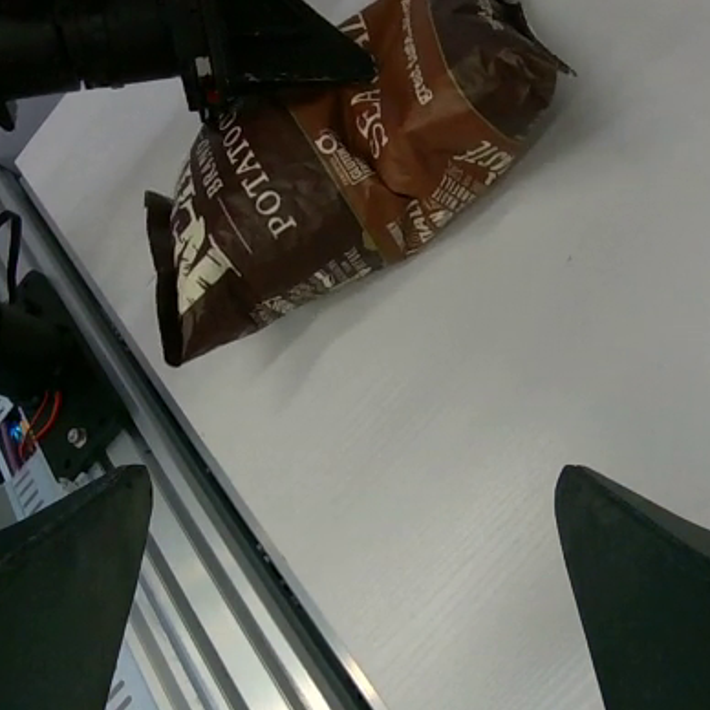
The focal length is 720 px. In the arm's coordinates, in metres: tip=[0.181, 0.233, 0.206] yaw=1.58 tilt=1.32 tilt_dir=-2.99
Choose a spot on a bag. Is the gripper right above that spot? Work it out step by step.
Bag: pixel (352, 139)
Where the gripper would land: (588, 587)
Offset right in the picture ≈ -0.070 m
Offset up in the picture ≈ 0.219 m
Picture right, in the arm's axes = (cos(yaw), sin(yaw)) = (cos(1.58), sin(1.58)) = (-0.009, 1.000)
Picture up, in the arm's axes = (-sin(yaw), cos(yaw)) = (-1.000, -0.009)
Move = offset right · picture right + offset up · picture up = -0.070 · (-0.009, 1.000) + 0.219 · (-1.000, -0.009) = (-0.218, -0.072) m
Goal = tip + move = (0.181, 0.233) + (-0.218, -0.072) = (-0.037, 0.161) m
Distance to move = √((-0.218)² + (-0.072)²) = 0.230 m
Lined up (within 0.02 m)? 0.230 ≥ 0.02, so no
